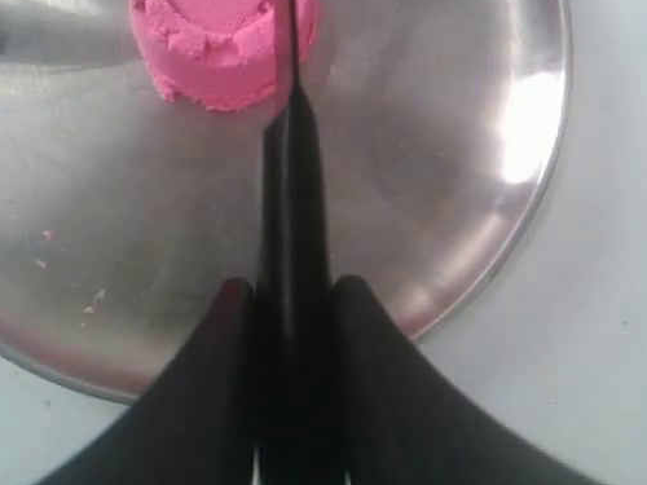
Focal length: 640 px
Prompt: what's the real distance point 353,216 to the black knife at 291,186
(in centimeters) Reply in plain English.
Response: It comes to 12.7 cm.

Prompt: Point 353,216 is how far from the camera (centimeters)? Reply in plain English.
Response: Somewhere near 23.9 cm.

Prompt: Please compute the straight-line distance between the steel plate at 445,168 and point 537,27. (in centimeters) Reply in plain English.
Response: Looks like 7.0 cm.

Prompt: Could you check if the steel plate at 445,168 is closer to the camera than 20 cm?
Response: no

